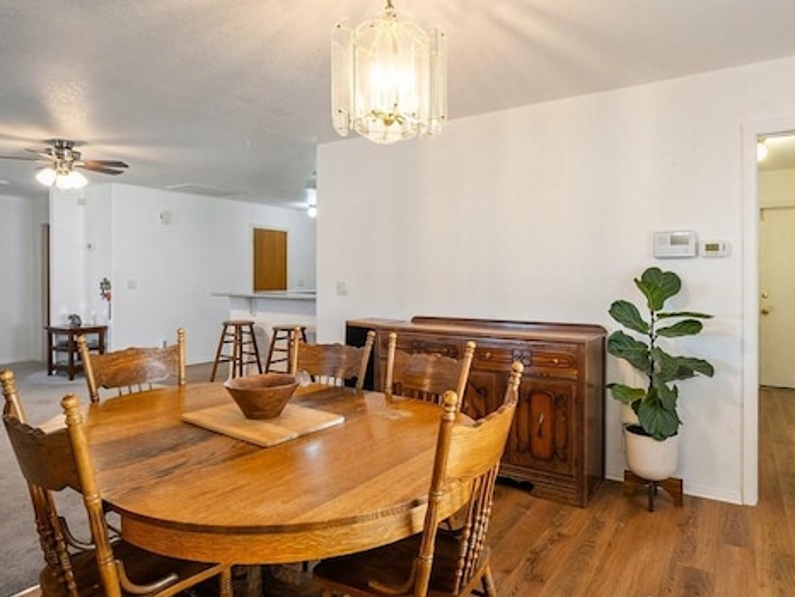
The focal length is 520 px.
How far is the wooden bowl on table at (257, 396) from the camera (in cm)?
170.6
